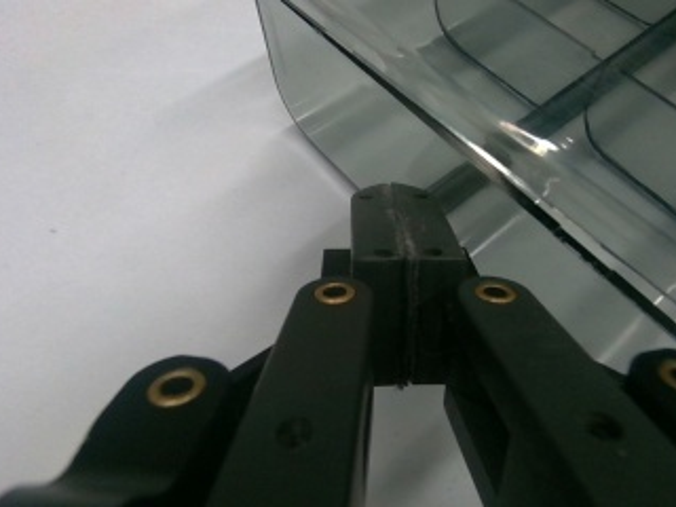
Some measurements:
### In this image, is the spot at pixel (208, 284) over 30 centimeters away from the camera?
nope

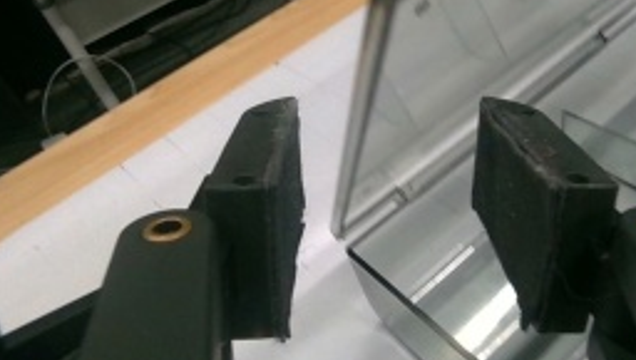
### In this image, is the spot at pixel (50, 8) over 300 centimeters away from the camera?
nope

